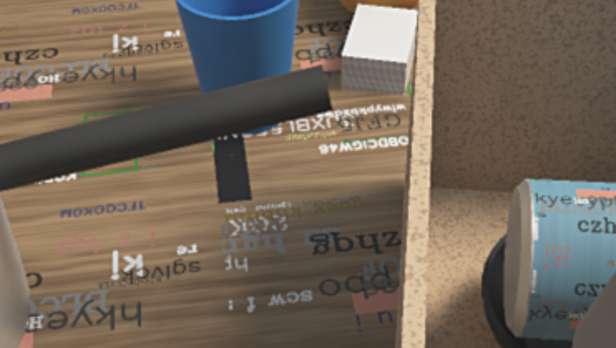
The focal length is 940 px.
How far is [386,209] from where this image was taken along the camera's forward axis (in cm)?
57.4

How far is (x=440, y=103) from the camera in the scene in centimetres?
53.8

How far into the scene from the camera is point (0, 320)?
0.477 meters

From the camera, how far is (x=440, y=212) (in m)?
0.566

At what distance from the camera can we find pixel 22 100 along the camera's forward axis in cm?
66.0

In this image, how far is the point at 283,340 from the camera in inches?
19.76
